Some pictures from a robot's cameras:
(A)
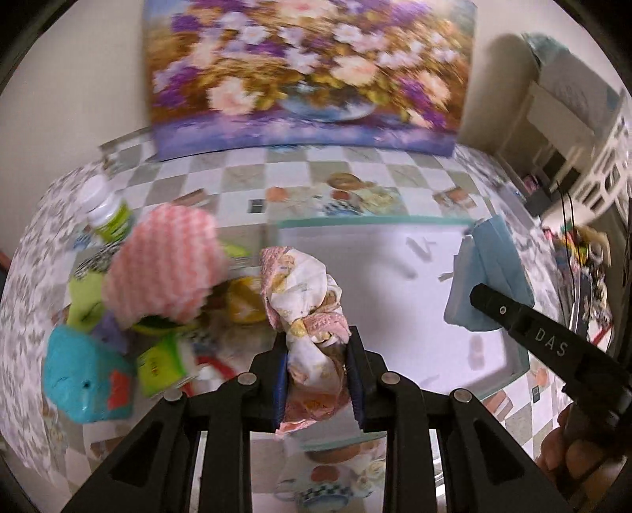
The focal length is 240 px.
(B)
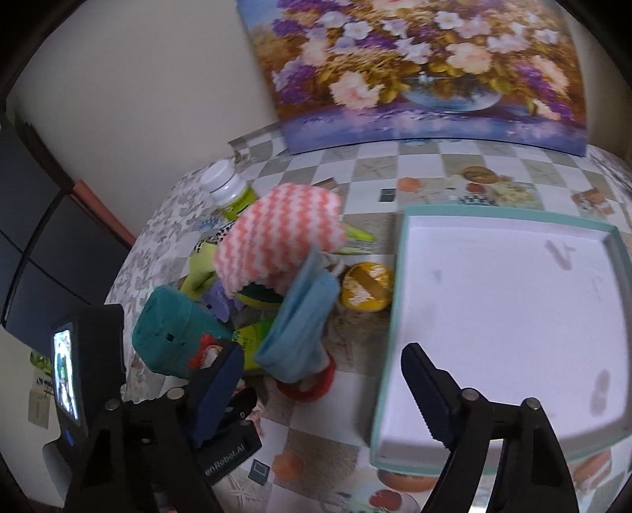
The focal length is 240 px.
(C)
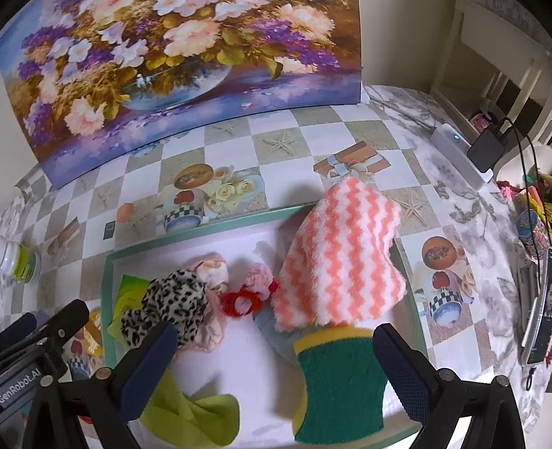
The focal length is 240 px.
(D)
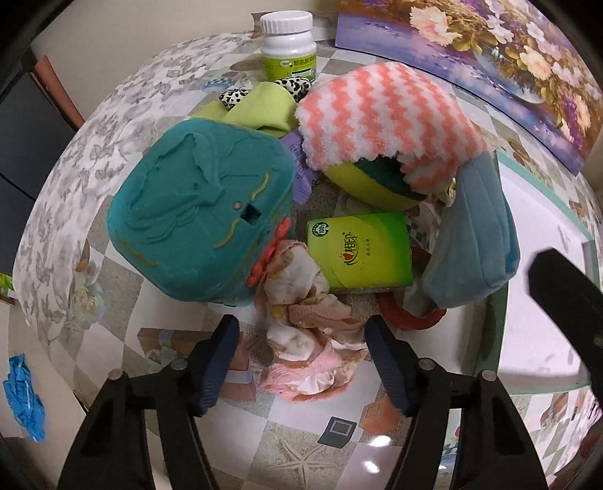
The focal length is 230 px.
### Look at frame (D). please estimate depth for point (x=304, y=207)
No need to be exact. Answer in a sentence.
The photo places point (x=304, y=207) at a depth of 17 cm.

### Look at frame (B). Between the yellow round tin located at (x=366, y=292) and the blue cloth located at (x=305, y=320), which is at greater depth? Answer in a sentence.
Comparing the yellow round tin located at (x=366, y=292) with the blue cloth located at (x=305, y=320), the object at greater depth is the yellow round tin.

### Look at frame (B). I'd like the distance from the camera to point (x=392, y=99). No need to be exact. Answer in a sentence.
From the lens, point (x=392, y=99) is about 29 cm away.

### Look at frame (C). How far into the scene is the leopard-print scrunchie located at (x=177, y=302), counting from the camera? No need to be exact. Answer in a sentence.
The camera is separated from the leopard-print scrunchie located at (x=177, y=302) by 15 cm.

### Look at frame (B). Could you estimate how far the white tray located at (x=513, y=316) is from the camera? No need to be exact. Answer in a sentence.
The distance between the lens and the white tray located at (x=513, y=316) is 16 cm.

